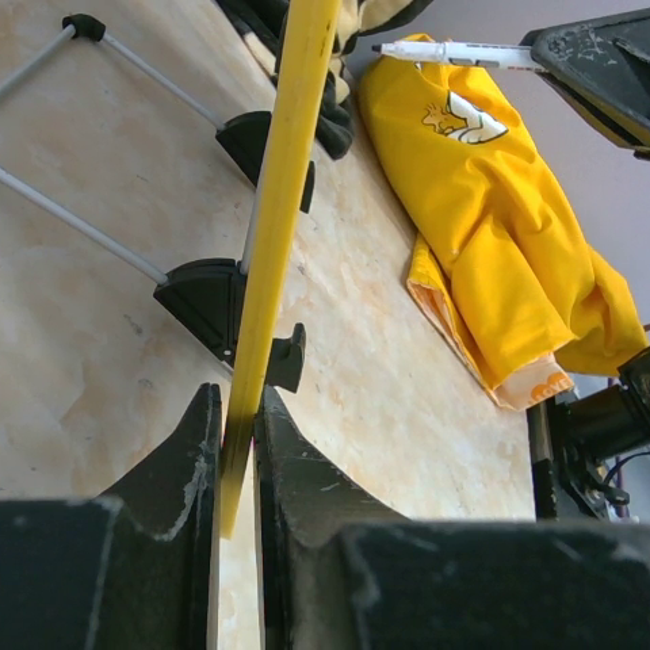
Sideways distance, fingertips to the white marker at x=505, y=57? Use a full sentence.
To be in line with the white marker at x=505, y=57, the fingertips should slide 4.9 inches right.

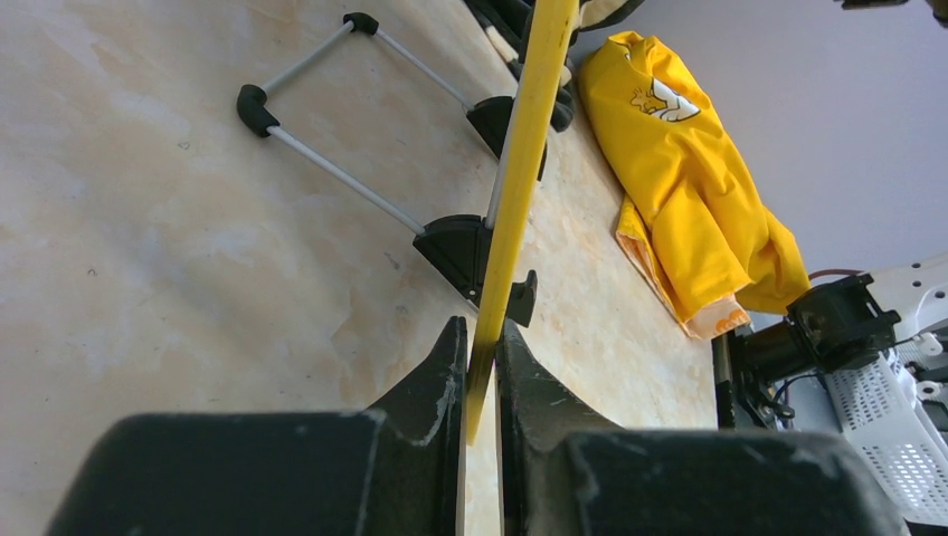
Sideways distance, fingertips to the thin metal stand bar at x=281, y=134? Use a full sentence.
To be in line with the thin metal stand bar at x=281, y=134, the fingertips should slide 3.5 inches left.

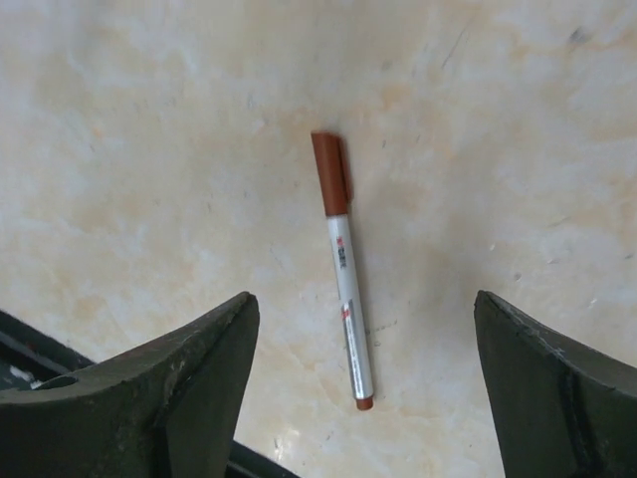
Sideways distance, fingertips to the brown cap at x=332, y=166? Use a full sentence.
To be in line with the brown cap at x=332, y=166, the fingertips should slide 0.7 inches left.

